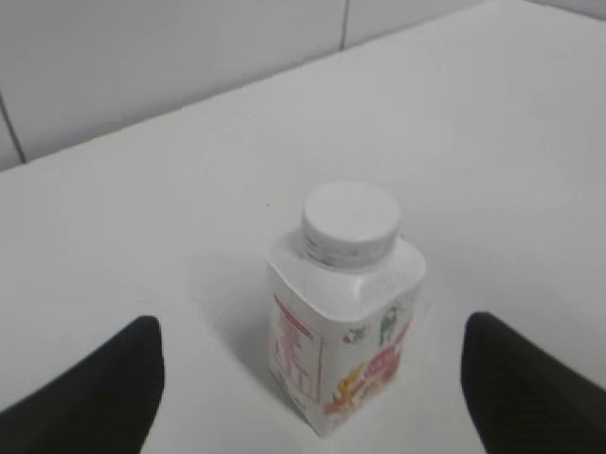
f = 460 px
**Question:** Guess how far the spot at (554, 113) is from the lens.
a. 0.44 m b. 0.63 m c. 0.32 m
**Answer:** a.

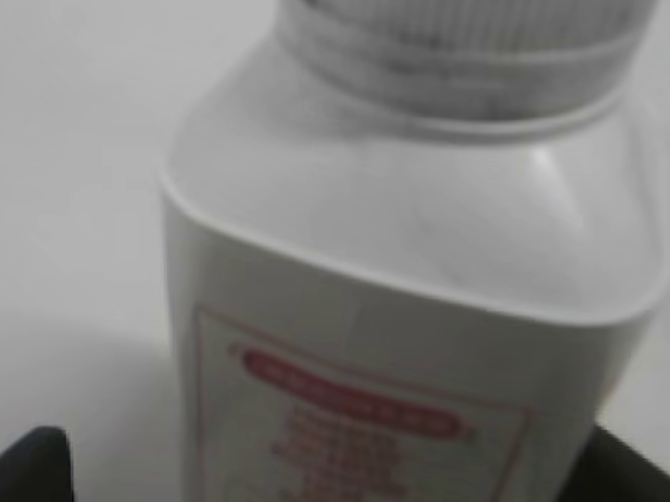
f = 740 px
**Question:** Guess how far the spot at (153, 387) is from the lens.
a. 0.04 m b. 0.09 m c. 0.06 m d. 0.15 m
**Answer:** d.

